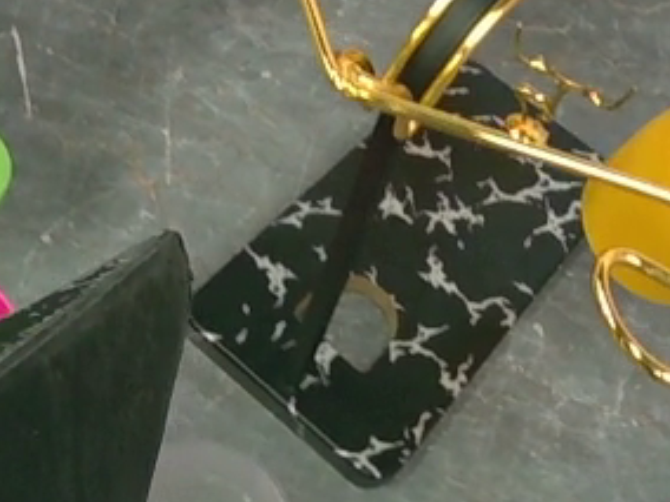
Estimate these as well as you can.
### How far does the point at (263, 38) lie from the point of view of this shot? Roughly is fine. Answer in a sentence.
The distance between the lens and the point at (263, 38) is 0.61 m.

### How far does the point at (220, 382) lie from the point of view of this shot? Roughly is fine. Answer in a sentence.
The distance between the lens and the point at (220, 382) is 0.50 m.

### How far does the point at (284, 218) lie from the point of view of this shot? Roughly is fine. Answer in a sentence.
The distance between the lens and the point at (284, 218) is 0.53 m.

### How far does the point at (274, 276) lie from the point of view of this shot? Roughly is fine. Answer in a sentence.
The distance between the lens and the point at (274, 276) is 0.51 m.

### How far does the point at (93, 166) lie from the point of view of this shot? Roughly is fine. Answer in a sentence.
The distance between the lens and the point at (93, 166) is 0.54 m.

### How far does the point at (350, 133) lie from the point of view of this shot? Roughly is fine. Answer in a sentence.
The distance between the lens and the point at (350, 133) is 0.58 m.

